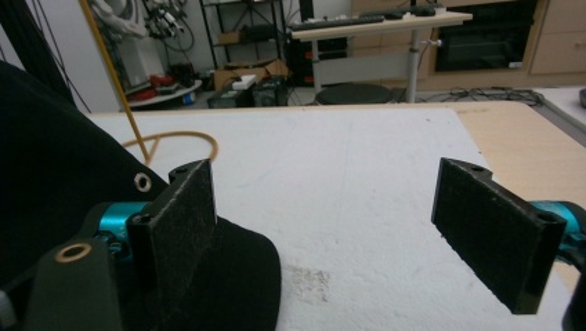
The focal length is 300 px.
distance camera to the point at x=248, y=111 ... 0.48 m
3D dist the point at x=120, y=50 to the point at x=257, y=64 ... 1.25 m
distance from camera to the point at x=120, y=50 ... 2.72 m
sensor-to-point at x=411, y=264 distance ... 0.18 m
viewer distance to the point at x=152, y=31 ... 2.90 m
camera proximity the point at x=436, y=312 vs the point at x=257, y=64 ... The point at x=436, y=312
